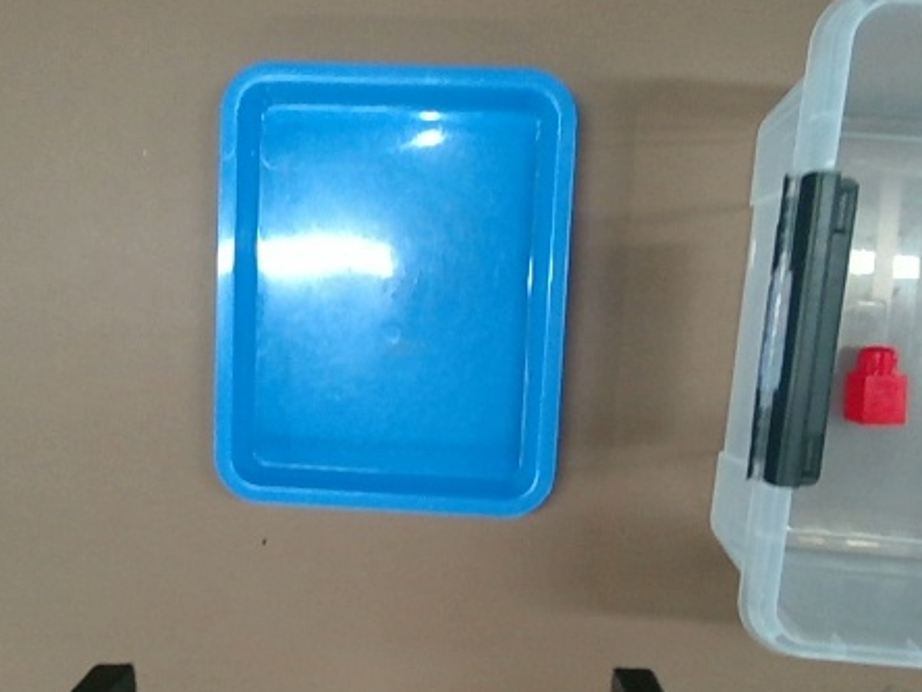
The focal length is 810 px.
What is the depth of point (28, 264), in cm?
64.6
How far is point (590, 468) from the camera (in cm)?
64.1
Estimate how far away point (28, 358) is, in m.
0.655
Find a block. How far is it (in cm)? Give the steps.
Pixel: (875, 389)
Edges: (876, 346), (876, 424)
Span in pixels = 424 − 346 = 78 px
Actual span ≈ 5.9 cm
Depth = focal length × actual span / span in pixels = 810 × 5.9 / 78 = 61.3 cm
